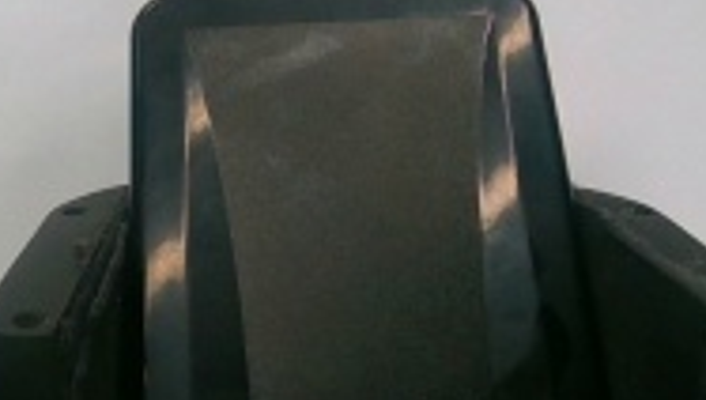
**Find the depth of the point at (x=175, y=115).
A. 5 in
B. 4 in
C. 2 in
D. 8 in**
B

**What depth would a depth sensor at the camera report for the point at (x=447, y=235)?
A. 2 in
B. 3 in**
B

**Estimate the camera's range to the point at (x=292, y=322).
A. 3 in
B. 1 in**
A

